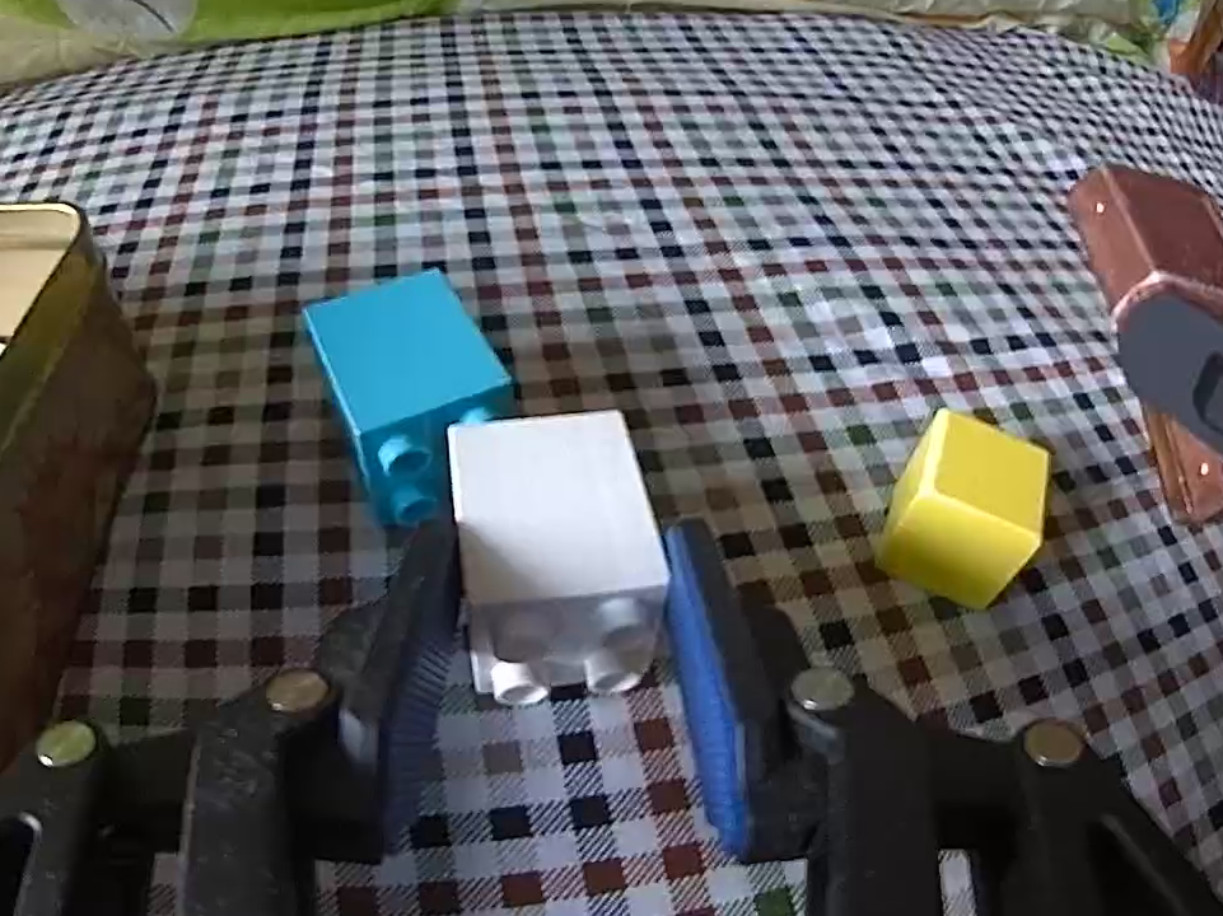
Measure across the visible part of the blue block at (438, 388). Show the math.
Real span ≈ 3.2 cm
Edge pixels: (343, 423), (503, 365)
Apparent span = √((503 - 343)² + (423 - 365)²) = 170 px
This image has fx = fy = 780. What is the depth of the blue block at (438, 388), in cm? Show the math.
Depth = focal length · real span / apparent span = 780 · 3.2 / 170 = 14.7 cm
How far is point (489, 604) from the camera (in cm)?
11.1
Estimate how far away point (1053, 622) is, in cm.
14.3
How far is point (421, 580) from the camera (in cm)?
10.0
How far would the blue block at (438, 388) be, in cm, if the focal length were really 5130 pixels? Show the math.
Depth = focal length · real span / apparent span = 5130 · 3.2 / 170 = 96.6 cm
